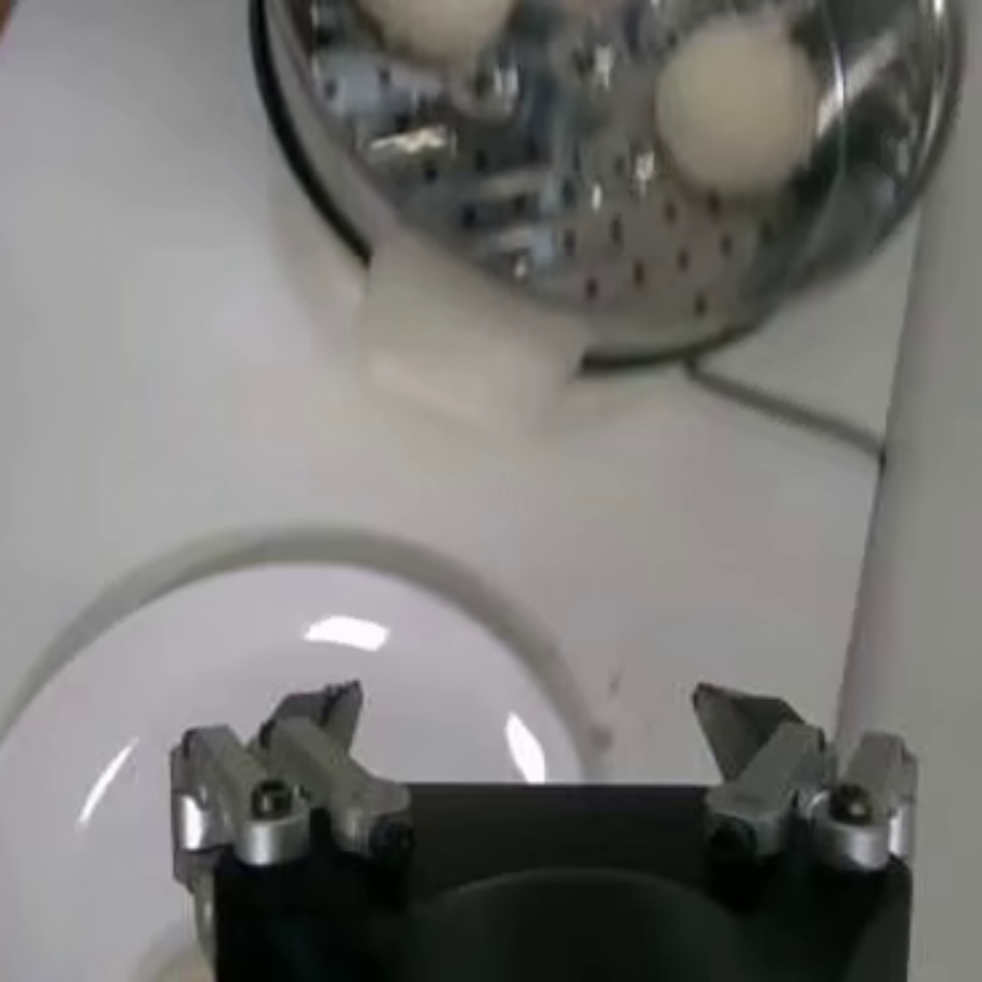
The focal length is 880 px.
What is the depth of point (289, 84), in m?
0.355
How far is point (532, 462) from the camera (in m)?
0.525
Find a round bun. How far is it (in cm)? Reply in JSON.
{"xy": [737, 84], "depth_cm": 37.3}
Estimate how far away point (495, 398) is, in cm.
52.5
